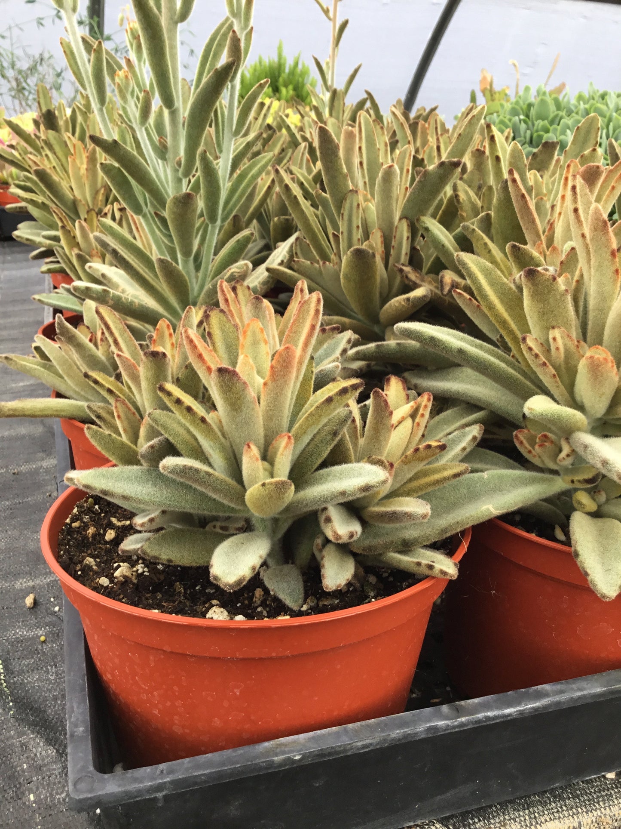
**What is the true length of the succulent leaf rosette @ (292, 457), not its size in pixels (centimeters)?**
Roughly 17.0 cm

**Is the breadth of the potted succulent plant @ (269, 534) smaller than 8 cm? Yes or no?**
No

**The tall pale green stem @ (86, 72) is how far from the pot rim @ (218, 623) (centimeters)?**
Roughly 30.4 cm

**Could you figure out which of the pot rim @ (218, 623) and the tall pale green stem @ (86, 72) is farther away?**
The tall pale green stem

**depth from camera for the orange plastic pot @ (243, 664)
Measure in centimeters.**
Roughly 33.4 cm

